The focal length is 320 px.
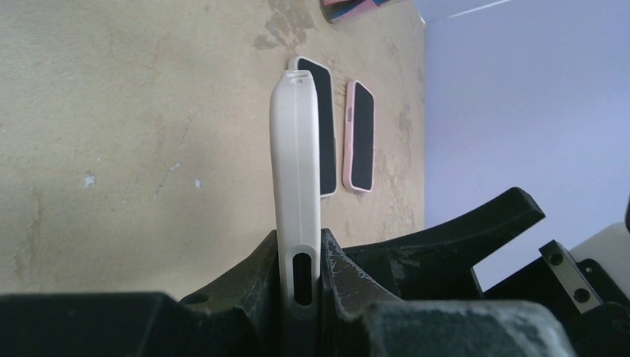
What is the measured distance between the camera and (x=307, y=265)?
0.091 meters

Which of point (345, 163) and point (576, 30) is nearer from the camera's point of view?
point (345, 163)

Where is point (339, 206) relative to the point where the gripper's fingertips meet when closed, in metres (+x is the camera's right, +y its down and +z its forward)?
(0.033, 0.007, 0.264)

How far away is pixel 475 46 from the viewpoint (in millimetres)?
771

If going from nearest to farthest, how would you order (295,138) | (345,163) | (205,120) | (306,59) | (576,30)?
(295,138), (205,120), (306,59), (345,163), (576,30)

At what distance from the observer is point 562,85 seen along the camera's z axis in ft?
2.162

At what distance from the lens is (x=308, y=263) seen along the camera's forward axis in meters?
0.091

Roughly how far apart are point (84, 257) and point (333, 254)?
0.151 metres

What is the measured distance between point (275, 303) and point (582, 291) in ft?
0.453

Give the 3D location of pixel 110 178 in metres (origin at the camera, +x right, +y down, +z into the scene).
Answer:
(-0.123, -0.002, 0.186)

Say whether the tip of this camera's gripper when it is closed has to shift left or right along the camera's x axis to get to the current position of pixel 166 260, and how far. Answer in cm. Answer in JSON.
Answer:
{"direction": "left", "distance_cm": 9.6}

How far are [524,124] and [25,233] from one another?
80.9 centimetres

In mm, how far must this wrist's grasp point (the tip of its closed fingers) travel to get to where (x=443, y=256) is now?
78

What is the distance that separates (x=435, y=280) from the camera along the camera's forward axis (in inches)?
7.05

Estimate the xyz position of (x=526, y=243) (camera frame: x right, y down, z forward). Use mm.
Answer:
(430, 129, 659)

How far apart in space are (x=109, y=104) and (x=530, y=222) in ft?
0.785

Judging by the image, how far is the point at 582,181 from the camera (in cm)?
61.9

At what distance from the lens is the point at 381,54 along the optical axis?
55.1 cm

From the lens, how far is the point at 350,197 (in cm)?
44.0

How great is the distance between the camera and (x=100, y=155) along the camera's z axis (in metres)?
0.181

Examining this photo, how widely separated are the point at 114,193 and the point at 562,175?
0.761 metres

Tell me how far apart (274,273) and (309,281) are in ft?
0.034

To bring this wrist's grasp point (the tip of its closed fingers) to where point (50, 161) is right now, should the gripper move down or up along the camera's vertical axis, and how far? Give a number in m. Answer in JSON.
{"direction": "up", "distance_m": 0.035}

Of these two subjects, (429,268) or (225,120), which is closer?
(429,268)

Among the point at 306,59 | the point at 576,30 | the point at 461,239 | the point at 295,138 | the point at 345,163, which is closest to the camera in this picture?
the point at 295,138

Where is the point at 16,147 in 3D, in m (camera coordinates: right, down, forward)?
(-0.145, -0.016, 0.152)

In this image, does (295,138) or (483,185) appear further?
(483,185)
